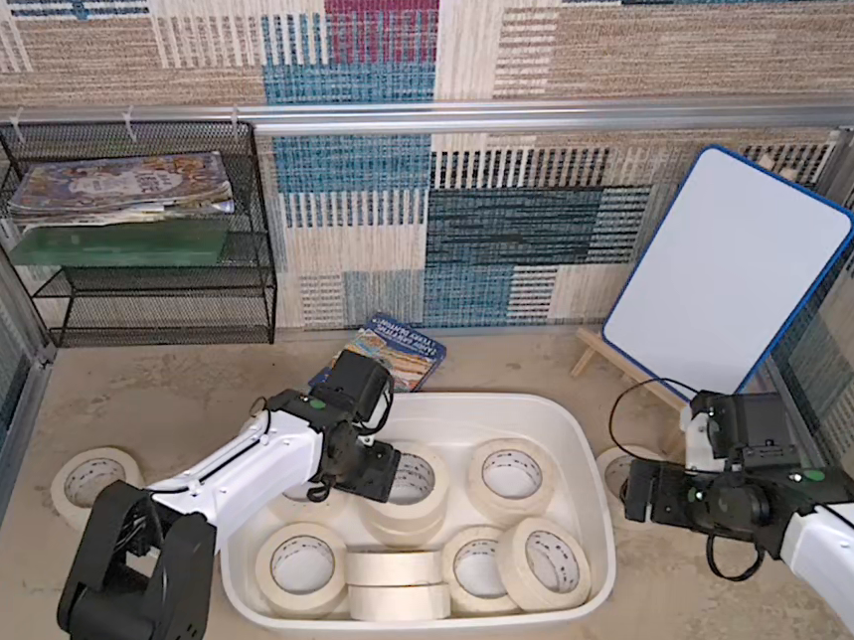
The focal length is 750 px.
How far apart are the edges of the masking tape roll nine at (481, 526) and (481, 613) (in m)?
0.113
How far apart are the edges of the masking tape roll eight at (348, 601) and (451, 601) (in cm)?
11.7
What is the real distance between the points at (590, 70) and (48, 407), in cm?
90.5
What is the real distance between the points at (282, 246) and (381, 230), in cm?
15.2
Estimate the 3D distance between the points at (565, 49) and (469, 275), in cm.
37.0
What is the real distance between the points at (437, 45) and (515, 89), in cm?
12.0
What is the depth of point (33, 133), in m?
0.950
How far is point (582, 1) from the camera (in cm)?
87.8
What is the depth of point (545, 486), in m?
1.010
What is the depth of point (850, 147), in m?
1.000
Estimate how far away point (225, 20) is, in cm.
88.1
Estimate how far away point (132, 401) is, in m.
1.165
